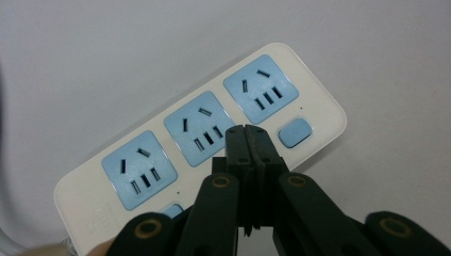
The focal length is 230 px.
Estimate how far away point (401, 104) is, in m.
0.164
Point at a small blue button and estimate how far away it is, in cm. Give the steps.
Pixel: (295, 132)
Edges: (282, 141), (307, 123)
Size in pixels = √((307 - 282)² + (141 - 123)²) = 31 px
Real size ≈ 1.8 cm
Distance from the camera = focal length × real size / size in pixels = 230 × 1.8 / 31 = 13.4 cm
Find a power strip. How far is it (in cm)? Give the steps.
Pixel: (142, 178)
Edges: (72, 238), (318, 82)
Size in pixels = √((318 - 72)² + (238 - 82)²) = 291 px
Real size ≈ 16.4 cm
Distance from the camera = focal length × real size / size in pixels = 230 × 16.4 / 291 = 13.0 cm
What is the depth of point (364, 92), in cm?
16.7
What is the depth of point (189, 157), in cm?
13.0
